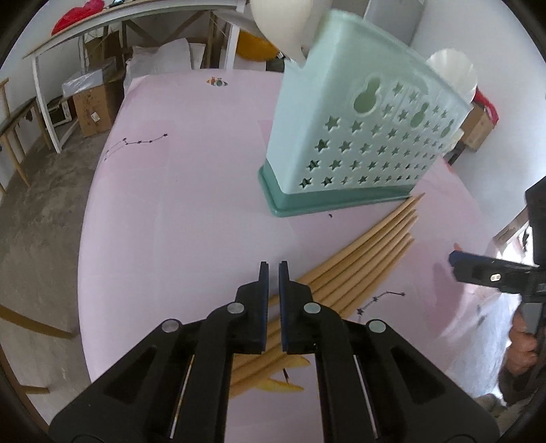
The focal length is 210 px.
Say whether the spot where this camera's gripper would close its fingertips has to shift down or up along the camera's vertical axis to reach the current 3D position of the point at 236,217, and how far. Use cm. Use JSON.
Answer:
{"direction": "up", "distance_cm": 3.5}

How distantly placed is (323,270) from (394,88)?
13.2 centimetres

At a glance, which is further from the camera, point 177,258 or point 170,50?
point 170,50

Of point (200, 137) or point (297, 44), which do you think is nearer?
point (297, 44)

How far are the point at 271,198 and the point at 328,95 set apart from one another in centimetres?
9.9

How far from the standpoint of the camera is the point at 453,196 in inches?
11.11

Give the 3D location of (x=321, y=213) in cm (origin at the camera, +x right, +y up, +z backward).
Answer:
(4.2, 0.3, -18.1)

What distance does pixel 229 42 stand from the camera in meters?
0.63

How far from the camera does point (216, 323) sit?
0.07m

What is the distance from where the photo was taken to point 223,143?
21.2cm

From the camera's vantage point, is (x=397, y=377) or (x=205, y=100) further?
(x=205, y=100)

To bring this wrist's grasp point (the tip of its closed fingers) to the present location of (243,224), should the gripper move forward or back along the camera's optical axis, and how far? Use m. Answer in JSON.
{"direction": "forward", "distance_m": 0.028}

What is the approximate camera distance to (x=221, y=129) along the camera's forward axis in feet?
0.75

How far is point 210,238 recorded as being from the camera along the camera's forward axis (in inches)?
5.71

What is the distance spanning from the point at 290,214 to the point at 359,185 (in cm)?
6.5

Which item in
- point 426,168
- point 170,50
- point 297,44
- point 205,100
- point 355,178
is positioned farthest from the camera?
point 170,50

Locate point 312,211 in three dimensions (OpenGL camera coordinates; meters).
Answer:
(0.032, 0.005, -0.176)

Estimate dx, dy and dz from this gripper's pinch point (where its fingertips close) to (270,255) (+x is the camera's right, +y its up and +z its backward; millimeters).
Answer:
(-3, 7, -17)

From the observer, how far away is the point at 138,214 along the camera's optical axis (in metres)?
0.14

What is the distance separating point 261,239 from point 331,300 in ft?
0.22

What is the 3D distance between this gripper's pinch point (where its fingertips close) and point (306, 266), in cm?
3.0

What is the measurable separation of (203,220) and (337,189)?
0.11 m

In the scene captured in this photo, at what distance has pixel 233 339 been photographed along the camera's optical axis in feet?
0.22

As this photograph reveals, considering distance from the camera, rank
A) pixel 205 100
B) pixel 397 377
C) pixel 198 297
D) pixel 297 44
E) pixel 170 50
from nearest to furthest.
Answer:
pixel 397 377 → pixel 297 44 → pixel 198 297 → pixel 205 100 → pixel 170 50

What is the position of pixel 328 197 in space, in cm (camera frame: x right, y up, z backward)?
(4.4, 1.6, -16.9)

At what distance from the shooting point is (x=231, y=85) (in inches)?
12.85

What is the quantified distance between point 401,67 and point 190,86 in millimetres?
348
